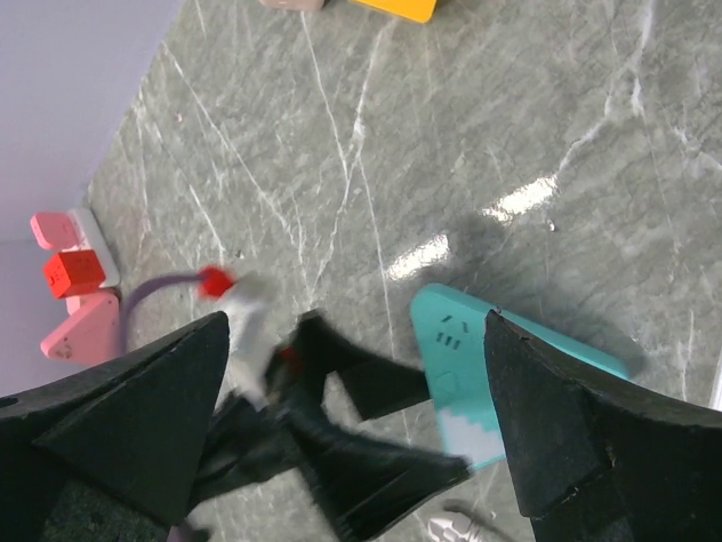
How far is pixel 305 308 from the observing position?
1.624 ft

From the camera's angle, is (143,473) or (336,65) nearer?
(143,473)

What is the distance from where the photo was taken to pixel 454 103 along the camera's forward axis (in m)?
0.339

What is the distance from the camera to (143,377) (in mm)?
96

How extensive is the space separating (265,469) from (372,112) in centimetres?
29.0

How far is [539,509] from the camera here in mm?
98

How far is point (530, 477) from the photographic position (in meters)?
0.103

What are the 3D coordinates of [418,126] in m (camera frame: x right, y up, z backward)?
(0.047, 0.117, -0.361)

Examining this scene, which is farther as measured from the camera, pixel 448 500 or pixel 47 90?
pixel 47 90

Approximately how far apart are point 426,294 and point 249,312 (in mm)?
133

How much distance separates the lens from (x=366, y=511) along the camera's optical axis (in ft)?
0.854

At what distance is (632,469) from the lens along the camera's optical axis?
0.205ft

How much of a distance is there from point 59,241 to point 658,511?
0.873m

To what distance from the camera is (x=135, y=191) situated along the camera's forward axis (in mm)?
686

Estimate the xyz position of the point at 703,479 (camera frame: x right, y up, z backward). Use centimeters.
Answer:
(4.0, -2.4, -5.1)

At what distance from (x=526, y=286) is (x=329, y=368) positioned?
16.1 centimetres

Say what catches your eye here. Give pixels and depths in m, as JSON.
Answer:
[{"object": "socket", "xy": [458, 367], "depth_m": 0.317}, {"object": "plug", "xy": [452, 527], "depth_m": 0.398}]

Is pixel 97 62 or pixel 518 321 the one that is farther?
pixel 97 62
